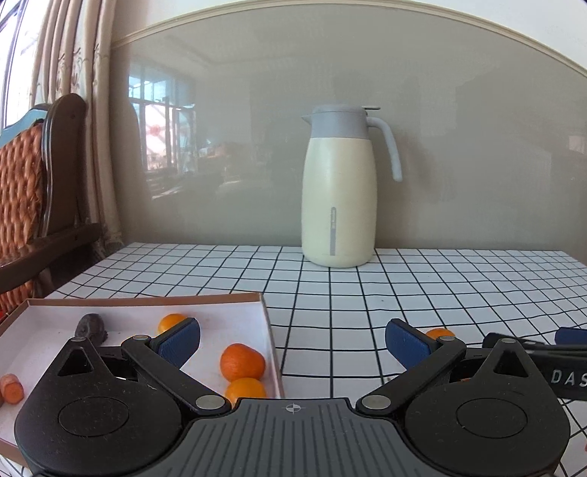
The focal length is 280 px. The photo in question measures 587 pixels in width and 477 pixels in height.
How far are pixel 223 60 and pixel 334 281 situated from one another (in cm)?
51.3

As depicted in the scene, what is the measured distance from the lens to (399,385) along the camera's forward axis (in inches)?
2.56

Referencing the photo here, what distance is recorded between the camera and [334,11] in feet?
1.52

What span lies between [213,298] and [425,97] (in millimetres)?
549

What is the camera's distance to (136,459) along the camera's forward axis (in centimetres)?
3.6

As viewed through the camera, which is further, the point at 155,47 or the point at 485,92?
the point at 155,47

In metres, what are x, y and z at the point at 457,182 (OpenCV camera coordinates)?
(0.355, -0.126, 0.533)

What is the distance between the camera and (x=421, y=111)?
0.50 metres

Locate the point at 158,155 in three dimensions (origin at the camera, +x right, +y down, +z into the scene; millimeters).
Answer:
(-315, -199, 593)

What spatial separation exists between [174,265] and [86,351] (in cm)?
44.6

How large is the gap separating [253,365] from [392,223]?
1.494 ft

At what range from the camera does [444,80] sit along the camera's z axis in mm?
476

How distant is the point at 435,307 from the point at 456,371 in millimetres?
295

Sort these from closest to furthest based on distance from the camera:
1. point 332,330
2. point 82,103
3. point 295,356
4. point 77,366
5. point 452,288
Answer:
point 77,366 → point 295,356 → point 332,330 → point 452,288 → point 82,103

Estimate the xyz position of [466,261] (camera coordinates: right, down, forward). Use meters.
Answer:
(0.340, 0.042, 0.482)

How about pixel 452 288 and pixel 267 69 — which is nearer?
pixel 452 288

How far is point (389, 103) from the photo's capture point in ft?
1.67

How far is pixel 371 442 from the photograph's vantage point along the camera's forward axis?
0.04 meters

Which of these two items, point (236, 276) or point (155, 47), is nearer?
point (236, 276)

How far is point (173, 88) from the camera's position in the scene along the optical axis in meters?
0.55

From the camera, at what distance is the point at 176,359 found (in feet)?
0.34

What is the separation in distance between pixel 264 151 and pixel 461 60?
0.50 meters

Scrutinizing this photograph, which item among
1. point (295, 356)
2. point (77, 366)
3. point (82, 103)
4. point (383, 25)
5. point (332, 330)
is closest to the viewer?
point (77, 366)
